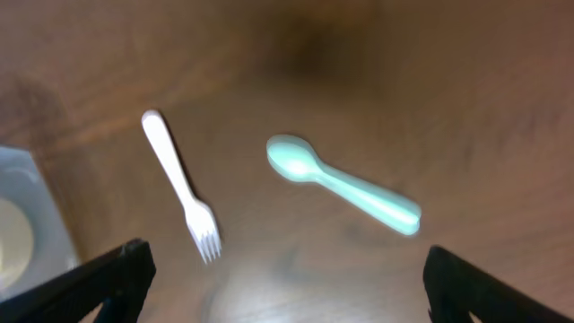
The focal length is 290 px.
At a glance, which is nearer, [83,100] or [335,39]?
[335,39]

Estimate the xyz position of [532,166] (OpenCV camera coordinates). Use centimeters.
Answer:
(22.9, 0.6, 26.6)

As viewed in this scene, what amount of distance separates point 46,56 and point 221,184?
24.9cm

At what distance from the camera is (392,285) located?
272mm

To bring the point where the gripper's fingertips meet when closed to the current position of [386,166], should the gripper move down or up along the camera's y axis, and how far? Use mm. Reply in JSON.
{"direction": "up", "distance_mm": 29}

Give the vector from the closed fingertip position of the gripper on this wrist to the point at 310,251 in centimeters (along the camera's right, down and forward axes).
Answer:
(2.6, 5.4, 18.7)

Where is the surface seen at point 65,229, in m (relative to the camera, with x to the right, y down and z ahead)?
(-0.234, 0.073, 0.307)

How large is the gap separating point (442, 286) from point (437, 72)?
0.254m

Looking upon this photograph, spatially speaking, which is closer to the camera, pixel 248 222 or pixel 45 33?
pixel 248 222

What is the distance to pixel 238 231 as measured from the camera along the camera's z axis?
0.952ft

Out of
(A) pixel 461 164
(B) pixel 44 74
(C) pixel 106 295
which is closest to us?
(C) pixel 106 295

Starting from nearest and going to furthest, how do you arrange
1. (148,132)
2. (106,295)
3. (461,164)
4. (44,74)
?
(106,295) < (461,164) < (148,132) < (44,74)

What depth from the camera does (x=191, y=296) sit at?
29.0 centimetres

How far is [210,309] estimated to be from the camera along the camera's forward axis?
0.288 m

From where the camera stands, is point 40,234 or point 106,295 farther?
point 40,234

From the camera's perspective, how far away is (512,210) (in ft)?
0.871

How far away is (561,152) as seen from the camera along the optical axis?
265 millimetres

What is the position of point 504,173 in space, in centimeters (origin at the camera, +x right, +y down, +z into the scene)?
(20.5, 1.2, 26.8)

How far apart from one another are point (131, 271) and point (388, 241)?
24.3cm

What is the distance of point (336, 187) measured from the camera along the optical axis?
283mm

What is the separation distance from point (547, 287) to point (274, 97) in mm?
305

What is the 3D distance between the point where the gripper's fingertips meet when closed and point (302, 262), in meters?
0.199

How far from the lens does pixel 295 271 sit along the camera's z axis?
0.282 meters

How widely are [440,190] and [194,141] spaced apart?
0.247m

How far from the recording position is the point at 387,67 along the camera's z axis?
0.938 feet

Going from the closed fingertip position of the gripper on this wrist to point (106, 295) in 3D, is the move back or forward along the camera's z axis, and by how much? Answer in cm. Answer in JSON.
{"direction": "back", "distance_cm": 2.1}

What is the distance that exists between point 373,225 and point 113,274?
242mm
